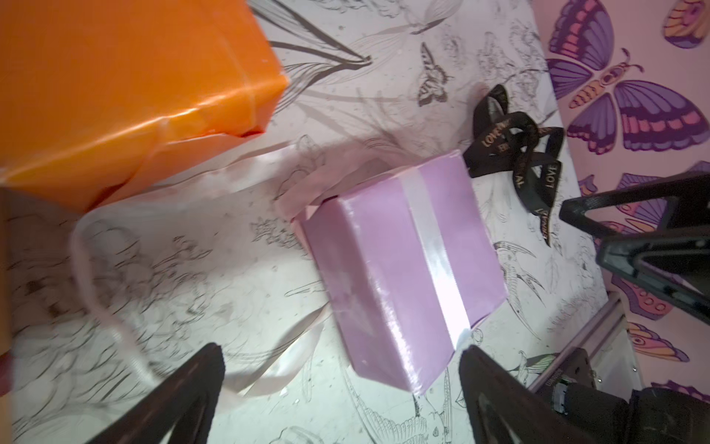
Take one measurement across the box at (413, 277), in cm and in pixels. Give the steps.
Actual size: about 13.3 cm
Edge pixels: (376, 176), (446, 366)
Apparent size = sqrt((446 - 376)^2 + (366 - 176)^2) = 202 px
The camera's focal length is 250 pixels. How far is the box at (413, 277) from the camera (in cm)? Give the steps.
Distance from the camera = focal length * actual size / apparent size = 250 * 13.3 / 202 = 16.5 cm
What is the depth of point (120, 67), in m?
0.109
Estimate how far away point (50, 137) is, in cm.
9.6
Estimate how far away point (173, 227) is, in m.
0.177
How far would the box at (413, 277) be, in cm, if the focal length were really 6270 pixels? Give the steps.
Distance from the camera = focal length * actual size / apparent size = 6270 * 13.3 / 202 = 412.8 cm
